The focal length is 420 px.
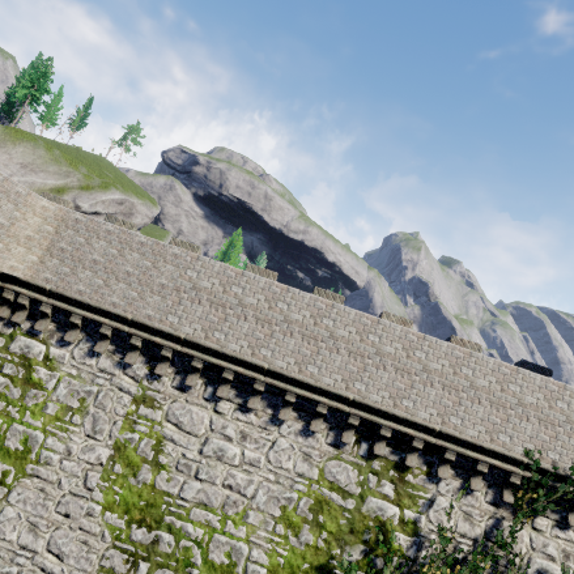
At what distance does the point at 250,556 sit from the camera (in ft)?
41.6

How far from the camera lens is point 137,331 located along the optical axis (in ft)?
42.9

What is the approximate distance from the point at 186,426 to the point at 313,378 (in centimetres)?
408

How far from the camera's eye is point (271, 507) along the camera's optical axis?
12.9 metres

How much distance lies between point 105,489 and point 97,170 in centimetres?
5232

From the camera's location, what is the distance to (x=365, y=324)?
43.3ft

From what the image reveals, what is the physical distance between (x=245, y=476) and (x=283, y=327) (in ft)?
14.6

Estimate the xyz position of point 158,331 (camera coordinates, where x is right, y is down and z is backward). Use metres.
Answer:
(-3.89, 1.28, -12.98)

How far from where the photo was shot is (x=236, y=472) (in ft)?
42.6

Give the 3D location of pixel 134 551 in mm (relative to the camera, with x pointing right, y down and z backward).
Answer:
(-4286, 7320, -12630)

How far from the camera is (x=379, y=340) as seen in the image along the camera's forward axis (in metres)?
13.1

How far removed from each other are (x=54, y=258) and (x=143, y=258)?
2753 mm

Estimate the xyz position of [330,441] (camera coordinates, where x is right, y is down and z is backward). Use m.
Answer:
(1.31, 4.58, -13.18)

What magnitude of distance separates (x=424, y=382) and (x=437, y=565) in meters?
4.86

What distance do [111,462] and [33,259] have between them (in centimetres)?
658

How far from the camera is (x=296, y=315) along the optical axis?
13175 mm

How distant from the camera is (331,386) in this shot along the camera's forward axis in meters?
12.9

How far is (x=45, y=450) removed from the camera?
42.4 ft
